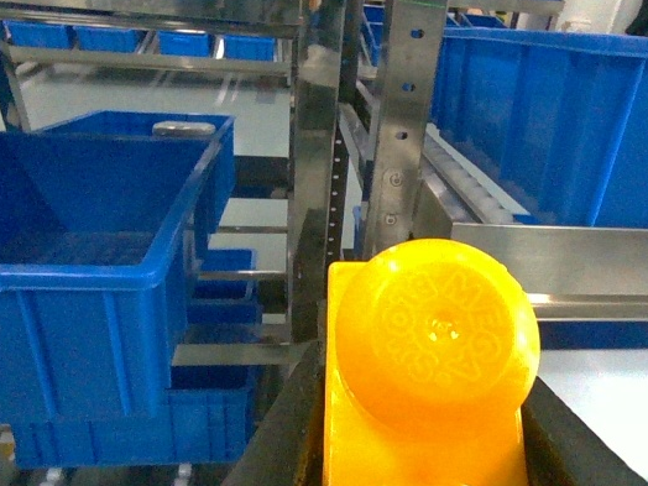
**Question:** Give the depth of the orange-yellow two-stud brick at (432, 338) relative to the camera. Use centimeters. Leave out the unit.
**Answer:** 6.6

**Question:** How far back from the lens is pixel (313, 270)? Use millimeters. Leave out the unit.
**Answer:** 570

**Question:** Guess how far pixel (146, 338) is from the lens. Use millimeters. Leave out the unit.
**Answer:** 455

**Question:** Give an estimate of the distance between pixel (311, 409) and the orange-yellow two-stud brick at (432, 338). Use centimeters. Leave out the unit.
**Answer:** 2.0

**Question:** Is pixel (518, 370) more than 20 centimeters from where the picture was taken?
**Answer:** no

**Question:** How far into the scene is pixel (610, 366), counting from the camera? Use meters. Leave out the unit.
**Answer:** 0.533

